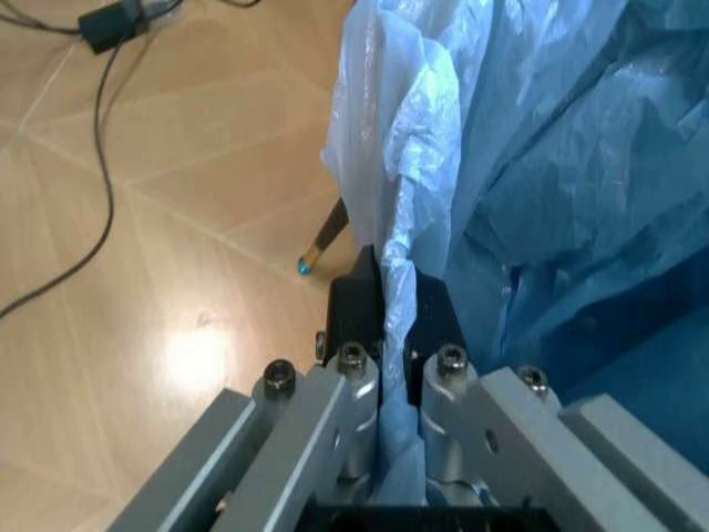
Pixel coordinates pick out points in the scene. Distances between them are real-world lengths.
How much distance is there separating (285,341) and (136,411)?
287mm

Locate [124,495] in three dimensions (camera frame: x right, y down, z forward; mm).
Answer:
(-393, 292, 611)

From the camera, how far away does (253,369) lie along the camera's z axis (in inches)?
28.82

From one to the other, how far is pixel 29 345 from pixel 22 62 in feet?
1.431

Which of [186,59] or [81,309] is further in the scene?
[186,59]

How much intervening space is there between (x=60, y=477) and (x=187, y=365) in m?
0.228

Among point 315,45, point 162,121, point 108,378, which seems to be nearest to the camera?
point 108,378

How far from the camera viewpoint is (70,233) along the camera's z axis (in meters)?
0.677

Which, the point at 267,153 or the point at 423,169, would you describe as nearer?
the point at 423,169

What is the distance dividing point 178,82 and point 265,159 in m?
0.232

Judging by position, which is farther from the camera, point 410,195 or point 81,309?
point 81,309

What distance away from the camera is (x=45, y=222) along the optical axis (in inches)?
26.25

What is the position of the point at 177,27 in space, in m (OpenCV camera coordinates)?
(-0.420, -0.433, 0.851)

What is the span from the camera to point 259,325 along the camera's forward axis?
75.9cm

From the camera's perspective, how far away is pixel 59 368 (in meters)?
0.623

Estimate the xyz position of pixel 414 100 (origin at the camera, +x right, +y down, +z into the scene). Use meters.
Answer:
(0.019, -0.040, 0.114)

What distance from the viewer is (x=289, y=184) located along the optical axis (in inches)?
33.72

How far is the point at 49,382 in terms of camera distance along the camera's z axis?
614 millimetres

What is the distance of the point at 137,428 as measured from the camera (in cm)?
64.3

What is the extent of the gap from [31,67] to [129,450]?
2.004ft

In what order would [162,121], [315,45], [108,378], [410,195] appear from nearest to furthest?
[410,195] < [108,378] < [162,121] < [315,45]

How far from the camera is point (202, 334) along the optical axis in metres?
0.715

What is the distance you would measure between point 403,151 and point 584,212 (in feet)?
0.403
